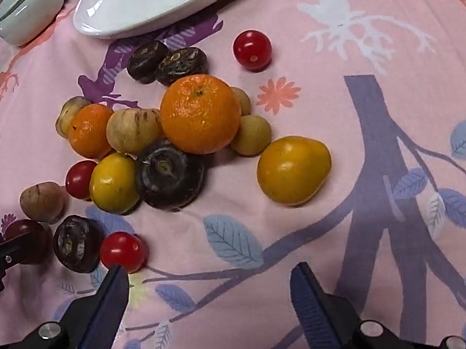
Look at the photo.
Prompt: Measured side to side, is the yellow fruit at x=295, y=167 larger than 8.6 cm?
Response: no

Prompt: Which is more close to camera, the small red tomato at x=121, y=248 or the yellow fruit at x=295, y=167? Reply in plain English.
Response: Should be the yellow fruit.

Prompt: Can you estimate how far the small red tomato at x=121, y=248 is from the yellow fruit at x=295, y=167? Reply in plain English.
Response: About 11.7 cm apart.

